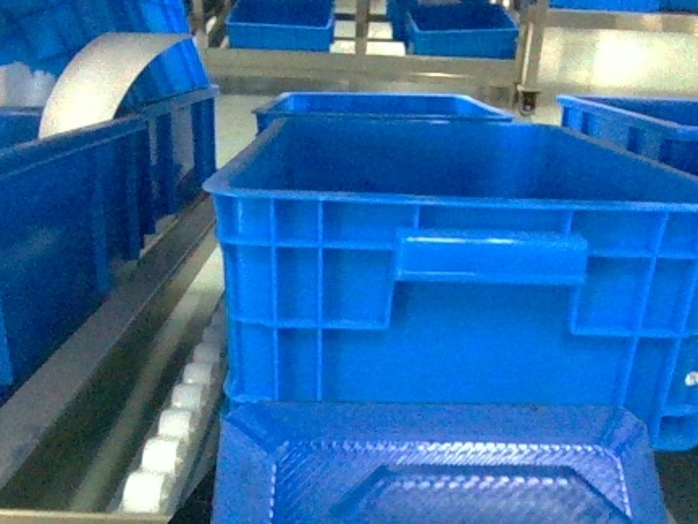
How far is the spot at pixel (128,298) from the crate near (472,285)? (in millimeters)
367
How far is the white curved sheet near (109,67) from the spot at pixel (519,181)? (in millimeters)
474
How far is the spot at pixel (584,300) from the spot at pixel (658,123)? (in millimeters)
523
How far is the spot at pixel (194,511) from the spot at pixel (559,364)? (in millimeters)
355
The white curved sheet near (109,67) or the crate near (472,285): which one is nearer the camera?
crate
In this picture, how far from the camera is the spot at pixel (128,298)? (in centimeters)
61.3
